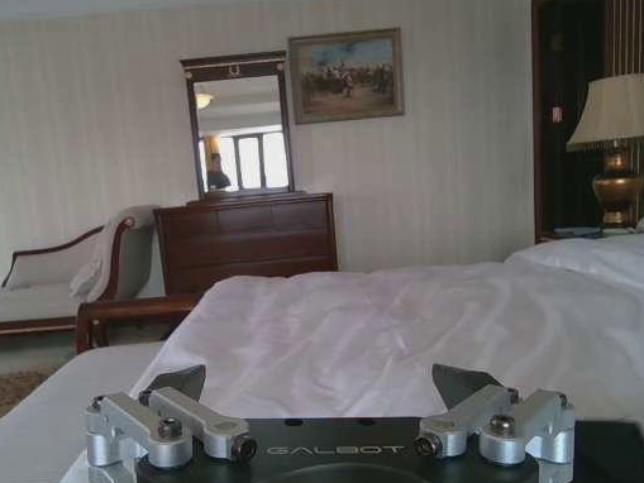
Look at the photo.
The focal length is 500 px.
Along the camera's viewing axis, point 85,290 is 3.01 metres out.
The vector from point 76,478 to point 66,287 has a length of 3.13 metres.
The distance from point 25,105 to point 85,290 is 1.52 metres.
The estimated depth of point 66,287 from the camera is 3.28 metres.
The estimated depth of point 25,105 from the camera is 3.49 metres.
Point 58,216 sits 3.59 metres from the camera.
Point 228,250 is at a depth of 3.25 metres.
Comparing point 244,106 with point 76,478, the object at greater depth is point 244,106.
